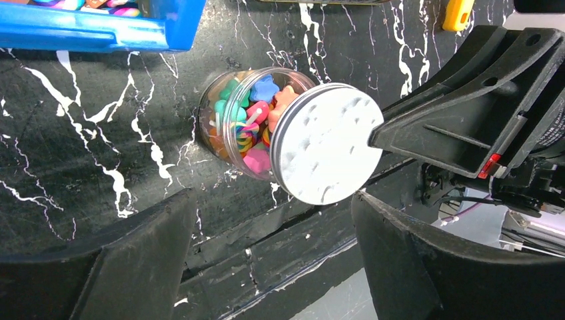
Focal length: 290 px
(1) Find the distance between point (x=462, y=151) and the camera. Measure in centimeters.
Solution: That's 20.9 cm.
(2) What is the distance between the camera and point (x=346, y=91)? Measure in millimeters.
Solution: Depth: 174 mm.
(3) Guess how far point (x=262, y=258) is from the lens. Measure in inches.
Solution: Estimated at 12.1 in.
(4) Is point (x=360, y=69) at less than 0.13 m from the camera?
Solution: No
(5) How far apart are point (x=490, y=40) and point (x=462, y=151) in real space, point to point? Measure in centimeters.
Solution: approx 8.1 cm
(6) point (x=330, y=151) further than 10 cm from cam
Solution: Yes
